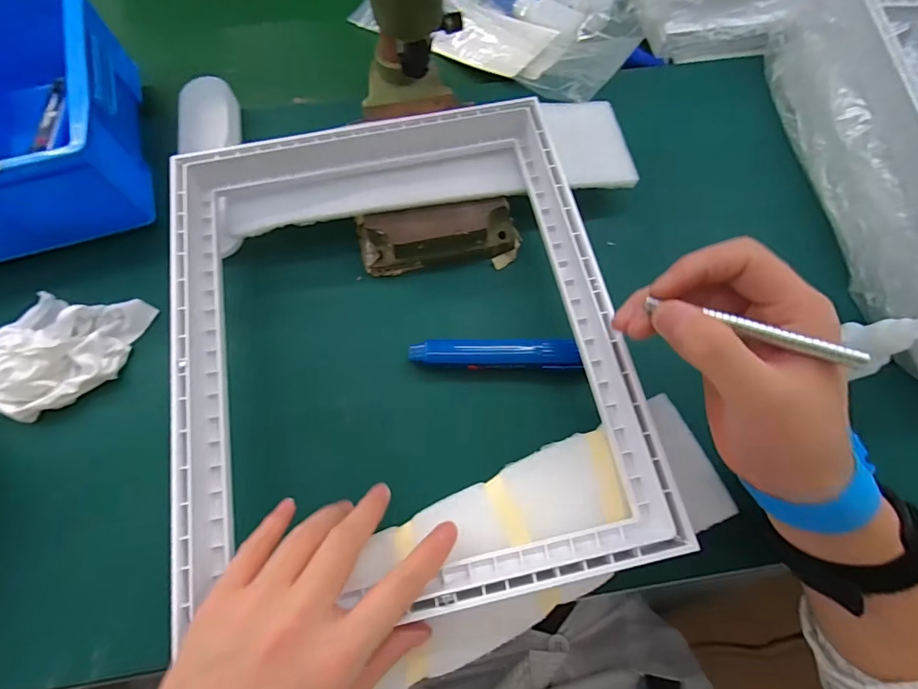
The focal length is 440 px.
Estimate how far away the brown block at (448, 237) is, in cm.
36.0
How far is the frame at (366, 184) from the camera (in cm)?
28.9
